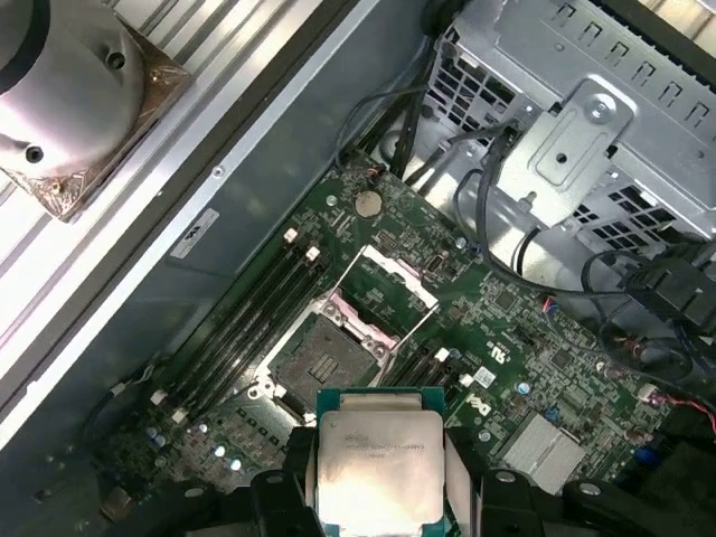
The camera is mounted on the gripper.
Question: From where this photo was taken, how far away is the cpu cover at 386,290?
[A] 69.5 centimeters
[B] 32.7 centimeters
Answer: [B] 32.7 centimeters

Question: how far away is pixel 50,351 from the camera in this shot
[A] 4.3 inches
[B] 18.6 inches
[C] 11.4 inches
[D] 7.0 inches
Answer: [D] 7.0 inches

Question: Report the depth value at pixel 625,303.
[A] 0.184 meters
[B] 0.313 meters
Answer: [B] 0.313 meters

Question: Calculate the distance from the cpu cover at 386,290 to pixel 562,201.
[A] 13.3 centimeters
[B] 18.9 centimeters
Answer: [A] 13.3 centimeters

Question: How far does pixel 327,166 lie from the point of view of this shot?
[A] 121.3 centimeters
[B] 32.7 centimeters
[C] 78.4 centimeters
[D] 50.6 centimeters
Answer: [B] 32.7 centimeters

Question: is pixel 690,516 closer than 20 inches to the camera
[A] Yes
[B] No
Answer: [A] Yes

